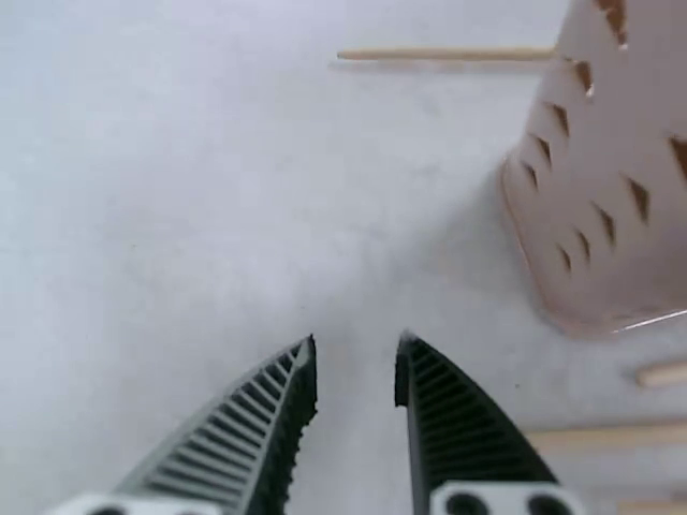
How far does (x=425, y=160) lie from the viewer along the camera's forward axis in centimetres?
18.8

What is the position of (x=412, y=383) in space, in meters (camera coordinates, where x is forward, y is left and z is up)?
(0.102, -0.017, -0.027)

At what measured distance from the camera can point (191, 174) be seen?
19.9cm

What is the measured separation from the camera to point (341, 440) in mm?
168

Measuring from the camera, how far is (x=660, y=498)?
0.15 m

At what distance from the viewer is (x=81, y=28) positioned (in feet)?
0.74

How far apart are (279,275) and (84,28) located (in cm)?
15.0

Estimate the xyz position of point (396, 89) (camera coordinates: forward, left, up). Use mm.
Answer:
(196, -26, 65)

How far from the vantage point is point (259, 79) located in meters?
0.20

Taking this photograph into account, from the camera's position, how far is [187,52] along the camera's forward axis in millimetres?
213

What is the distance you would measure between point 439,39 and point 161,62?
119 millimetres

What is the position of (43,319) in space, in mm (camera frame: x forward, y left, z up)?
(190, 112, -26)

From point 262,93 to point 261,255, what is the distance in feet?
0.23

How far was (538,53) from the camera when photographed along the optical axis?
19.0cm

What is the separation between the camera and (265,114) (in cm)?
20.1

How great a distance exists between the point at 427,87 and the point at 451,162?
33 mm

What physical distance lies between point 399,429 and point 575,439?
5.6 centimetres

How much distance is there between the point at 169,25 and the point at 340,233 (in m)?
0.12
